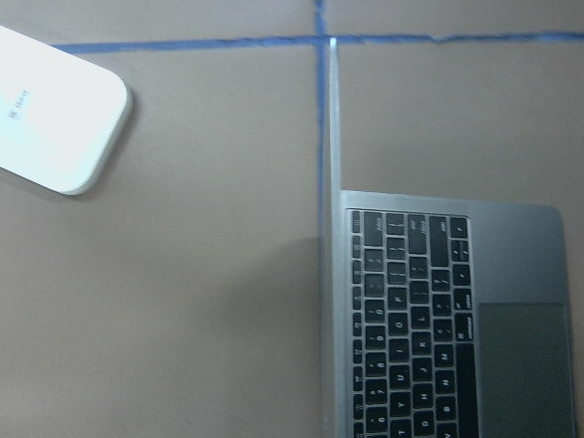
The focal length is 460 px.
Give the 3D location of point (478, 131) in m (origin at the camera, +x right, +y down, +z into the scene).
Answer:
(0.167, -0.078, 0.412)

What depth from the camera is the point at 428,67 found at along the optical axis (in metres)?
0.424

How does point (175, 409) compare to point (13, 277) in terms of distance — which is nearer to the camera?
point (175, 409)

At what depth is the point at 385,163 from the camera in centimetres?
41.1

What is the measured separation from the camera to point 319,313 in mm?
396

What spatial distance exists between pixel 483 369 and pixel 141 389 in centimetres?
28.6

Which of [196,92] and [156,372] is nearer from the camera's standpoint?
[156,372]

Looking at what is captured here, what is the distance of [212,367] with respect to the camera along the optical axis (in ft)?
1.308

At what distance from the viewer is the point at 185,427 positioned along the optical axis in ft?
1.291

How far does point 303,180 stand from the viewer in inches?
16.31

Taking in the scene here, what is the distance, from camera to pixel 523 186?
402 mm

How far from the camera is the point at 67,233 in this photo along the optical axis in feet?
1.390

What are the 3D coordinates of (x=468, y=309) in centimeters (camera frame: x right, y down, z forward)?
(14.6, 7.4, 37.8)

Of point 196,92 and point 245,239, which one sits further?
point 196,92

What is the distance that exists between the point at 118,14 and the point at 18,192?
0.639 feet

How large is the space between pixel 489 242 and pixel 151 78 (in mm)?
341

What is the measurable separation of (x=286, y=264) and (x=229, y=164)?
104 mm

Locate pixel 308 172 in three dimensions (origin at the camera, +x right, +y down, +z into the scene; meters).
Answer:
(0.015, -0.041, 0.415)

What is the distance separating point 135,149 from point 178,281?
0.423 ft

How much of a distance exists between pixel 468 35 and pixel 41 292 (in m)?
0.453

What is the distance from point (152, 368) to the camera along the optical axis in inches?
15.75
